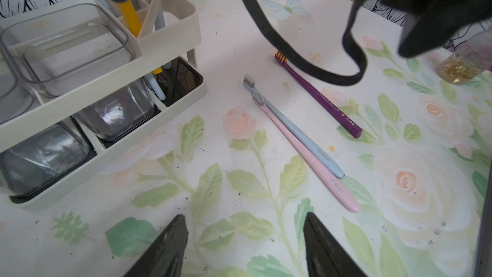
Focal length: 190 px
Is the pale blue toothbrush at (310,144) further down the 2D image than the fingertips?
No.
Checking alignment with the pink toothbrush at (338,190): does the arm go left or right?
The pink toothbrush at (338,190) lies to the gripper's right.
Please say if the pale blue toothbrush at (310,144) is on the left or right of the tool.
To center on the pale blue toothbrush at (310,144), the arm must translate right.
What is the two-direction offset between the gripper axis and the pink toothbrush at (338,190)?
To line the gripper up with the pink toothbrush at (338,190) in its own frame, it should move 10.6 cm right and 7.8 cm down.
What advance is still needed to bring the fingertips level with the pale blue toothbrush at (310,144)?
For the fingertips to be even with the pale blue toothbrush at (310,144), the arm must advance 14.3 cm.
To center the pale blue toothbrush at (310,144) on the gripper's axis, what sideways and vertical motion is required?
Aligning the claw with the pale blue toothbrush at (310,144) in the gripper's own frame takes 8.4 cm right and 5.1 cm down.
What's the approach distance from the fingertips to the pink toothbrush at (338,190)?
The forward offset of the pink toothbrush at (338,190) from the gripper's fingertips along the gripper's axis is 9.6 cm.
